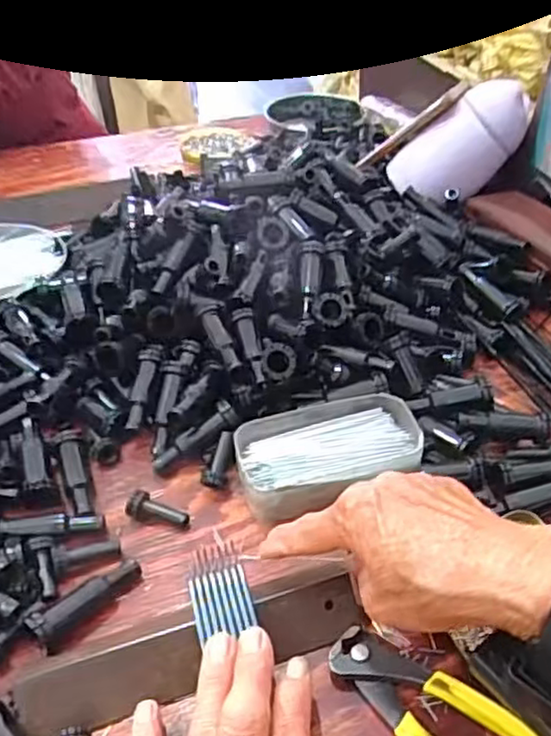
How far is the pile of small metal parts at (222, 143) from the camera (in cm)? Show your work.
Edge pixels: (180, 151), (254, 137)
Real size ≈ 9.3 cm
Size in pixels = √((254 - 180)² + (151 - 137)²) = 75 px
Focal length ≈ 680 px
Depth = focal length · real size / size in pixels = 680 · 9.3 / 75 = 84.3 cm
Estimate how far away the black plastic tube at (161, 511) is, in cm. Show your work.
Edge pixels: (128, 498), (187, 529)
Real size ≈ 4.2 cm
Size in pixels = √((187 - 128)² + (529 - 498)²) = 67 px
Depth = focal length · real size / size in pixels = 680 · 4.2 / 67 = 42.6 cm
